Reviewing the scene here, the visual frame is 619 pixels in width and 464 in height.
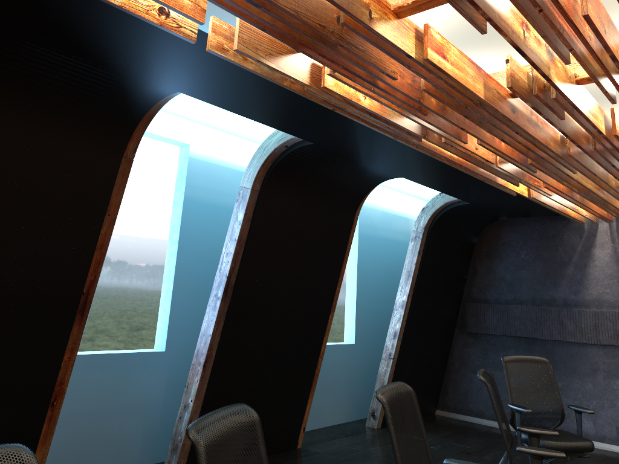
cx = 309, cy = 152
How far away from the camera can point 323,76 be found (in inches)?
127

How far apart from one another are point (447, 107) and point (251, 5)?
69.8 inches

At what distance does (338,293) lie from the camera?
626 centimetres

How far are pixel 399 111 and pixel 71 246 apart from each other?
8.41ft

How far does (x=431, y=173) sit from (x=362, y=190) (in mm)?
855

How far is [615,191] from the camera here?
5475 mm

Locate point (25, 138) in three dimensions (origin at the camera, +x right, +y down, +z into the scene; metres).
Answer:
(-1.91, -0.09, 3.57)

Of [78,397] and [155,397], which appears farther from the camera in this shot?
[155,397]

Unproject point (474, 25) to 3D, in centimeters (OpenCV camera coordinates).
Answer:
(75, -57, 240)

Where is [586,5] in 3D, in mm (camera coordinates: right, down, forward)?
(1194, -633, 2284)

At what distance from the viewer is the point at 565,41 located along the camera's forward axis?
2.51m

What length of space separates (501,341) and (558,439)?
332cm

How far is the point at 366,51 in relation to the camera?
2.82 m

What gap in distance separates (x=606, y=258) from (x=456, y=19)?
543 centimetres

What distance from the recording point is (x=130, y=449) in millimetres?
5071

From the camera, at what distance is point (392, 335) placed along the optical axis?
7404mm

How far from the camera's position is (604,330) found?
7.15 meters

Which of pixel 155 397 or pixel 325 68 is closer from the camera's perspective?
pixel 325 68

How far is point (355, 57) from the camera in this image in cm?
286

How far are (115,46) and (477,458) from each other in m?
5.95

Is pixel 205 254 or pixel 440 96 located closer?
pixel 440 96

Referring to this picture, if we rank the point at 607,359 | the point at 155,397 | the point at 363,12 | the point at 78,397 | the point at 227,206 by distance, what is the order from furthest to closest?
the point at 607,359 > the point at 227,206 > the point at 155,397 > the point at 78,397 > the point at 363,12

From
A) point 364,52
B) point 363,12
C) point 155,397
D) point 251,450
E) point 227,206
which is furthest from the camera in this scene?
point 227,206
